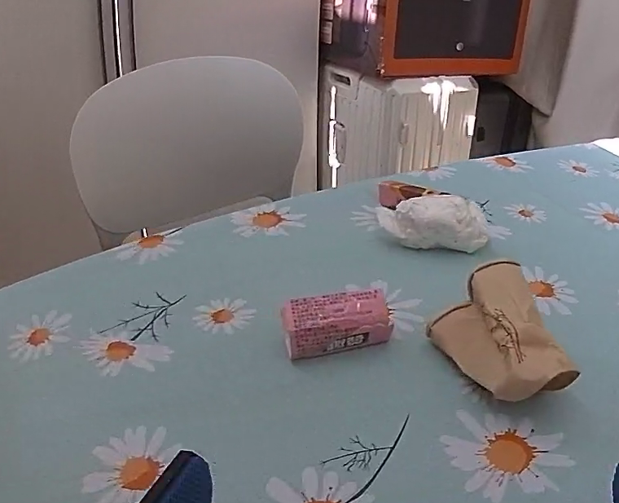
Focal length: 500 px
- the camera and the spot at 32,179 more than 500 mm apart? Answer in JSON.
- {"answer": true}
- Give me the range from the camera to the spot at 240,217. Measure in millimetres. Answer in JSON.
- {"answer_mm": 455}
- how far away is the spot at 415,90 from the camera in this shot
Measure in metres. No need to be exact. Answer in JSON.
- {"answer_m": 1.05}
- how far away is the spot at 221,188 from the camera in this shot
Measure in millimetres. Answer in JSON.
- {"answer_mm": 856}
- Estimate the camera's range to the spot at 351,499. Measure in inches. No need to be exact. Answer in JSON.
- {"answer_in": 9}
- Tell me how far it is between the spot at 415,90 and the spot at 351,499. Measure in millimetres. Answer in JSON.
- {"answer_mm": 981}
